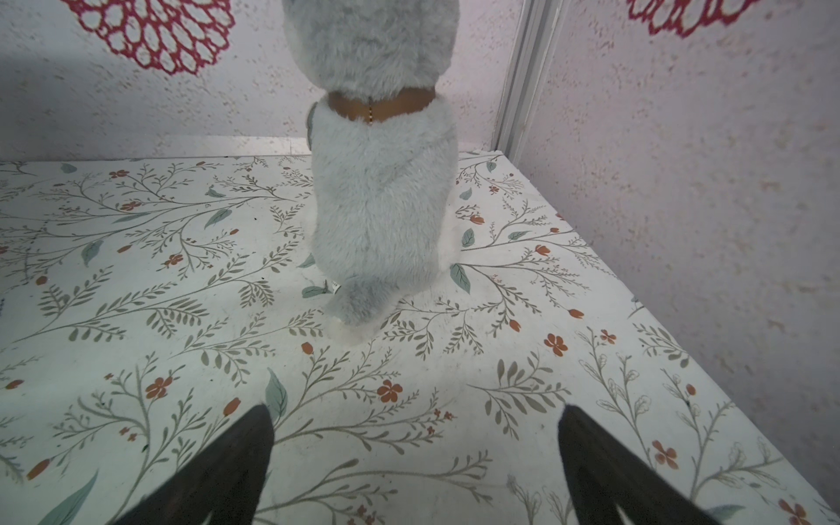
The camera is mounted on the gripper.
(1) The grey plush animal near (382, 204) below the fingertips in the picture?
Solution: No.
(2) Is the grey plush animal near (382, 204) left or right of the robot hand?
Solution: The grey plush animal near (382, 204)? left.
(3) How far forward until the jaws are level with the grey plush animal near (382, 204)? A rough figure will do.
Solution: 5 inches from the fingertips.
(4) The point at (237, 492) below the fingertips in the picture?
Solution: Yes.
